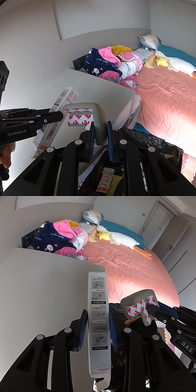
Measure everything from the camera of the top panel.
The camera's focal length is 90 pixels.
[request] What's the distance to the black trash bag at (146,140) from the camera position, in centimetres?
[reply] About 30.9 cm
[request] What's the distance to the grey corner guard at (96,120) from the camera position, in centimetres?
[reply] About 10.9 cm
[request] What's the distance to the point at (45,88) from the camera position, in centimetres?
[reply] About 49.6 cm
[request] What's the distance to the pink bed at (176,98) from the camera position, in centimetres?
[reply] About 63.9 cm
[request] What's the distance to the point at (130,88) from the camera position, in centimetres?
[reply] About 66.8 cm
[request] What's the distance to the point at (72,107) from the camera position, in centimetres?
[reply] About 13.1 cm
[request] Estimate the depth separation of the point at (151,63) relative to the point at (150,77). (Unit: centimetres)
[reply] About 20.1 cm
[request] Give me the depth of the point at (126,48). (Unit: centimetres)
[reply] About 81.6 cm
